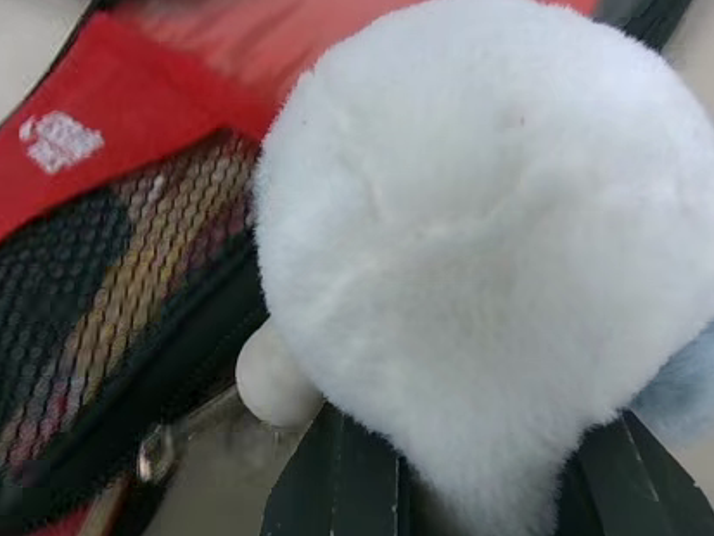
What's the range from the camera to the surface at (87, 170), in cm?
16.1 cm
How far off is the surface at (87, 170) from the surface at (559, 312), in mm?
131 mm
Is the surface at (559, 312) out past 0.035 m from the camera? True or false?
True
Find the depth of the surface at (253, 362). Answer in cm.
9.1 cm
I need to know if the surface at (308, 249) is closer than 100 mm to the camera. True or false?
True
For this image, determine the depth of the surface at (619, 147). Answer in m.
0.064 m
